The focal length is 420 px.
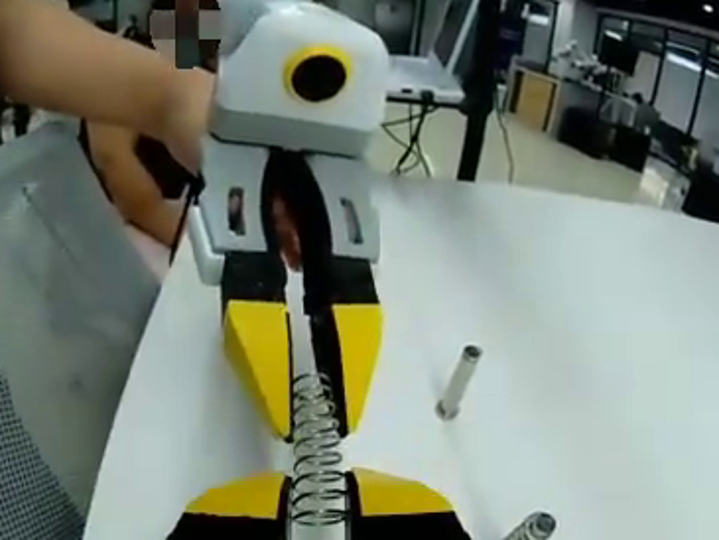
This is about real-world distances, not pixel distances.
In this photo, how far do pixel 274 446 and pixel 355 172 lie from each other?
164 mm

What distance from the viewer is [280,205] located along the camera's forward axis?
0.214 metres

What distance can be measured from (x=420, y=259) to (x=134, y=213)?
0.614 meters

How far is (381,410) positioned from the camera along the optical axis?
26.6cm

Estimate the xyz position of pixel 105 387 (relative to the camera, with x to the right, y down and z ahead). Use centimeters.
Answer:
(-18.2, 8.4, 25.2)

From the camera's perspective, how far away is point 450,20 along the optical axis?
54.8 cm

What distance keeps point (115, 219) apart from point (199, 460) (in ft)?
0.710

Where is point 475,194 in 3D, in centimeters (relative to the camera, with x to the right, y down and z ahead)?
(18.1, -11.7, 62.0)

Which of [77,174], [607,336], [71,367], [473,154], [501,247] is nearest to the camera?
[71,367]

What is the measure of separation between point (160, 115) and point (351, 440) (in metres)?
0.242

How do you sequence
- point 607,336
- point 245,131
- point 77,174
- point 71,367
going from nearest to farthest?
point 245,131 → point 71,367 → point 77,174 → point 607,336

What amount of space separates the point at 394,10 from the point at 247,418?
5.670 metres

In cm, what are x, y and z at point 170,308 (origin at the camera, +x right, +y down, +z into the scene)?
(-15.8, 3.1, 32.3)

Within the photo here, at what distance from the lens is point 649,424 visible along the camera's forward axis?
0.886 feet

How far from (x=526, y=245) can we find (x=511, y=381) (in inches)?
9.83

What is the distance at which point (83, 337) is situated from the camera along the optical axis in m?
0.248

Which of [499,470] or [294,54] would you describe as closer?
[294,54]

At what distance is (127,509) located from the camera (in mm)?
175

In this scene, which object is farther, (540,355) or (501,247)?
(501,247)

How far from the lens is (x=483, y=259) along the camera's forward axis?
45.3cm

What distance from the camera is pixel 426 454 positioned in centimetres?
24.0

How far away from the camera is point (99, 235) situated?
288mm

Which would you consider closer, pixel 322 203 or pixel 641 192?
pixel 322 203
